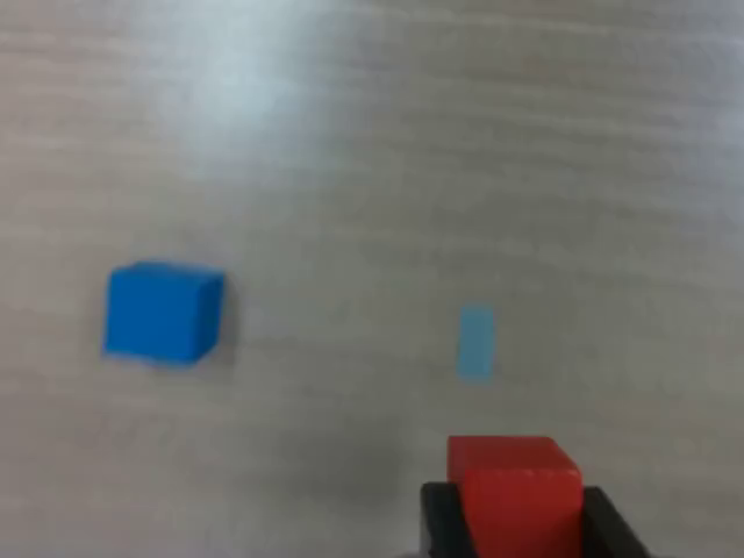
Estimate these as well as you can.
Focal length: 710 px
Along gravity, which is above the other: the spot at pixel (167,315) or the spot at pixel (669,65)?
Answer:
The spot at pixel (167,315).
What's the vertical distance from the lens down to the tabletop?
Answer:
Approximately 216 millimetres.
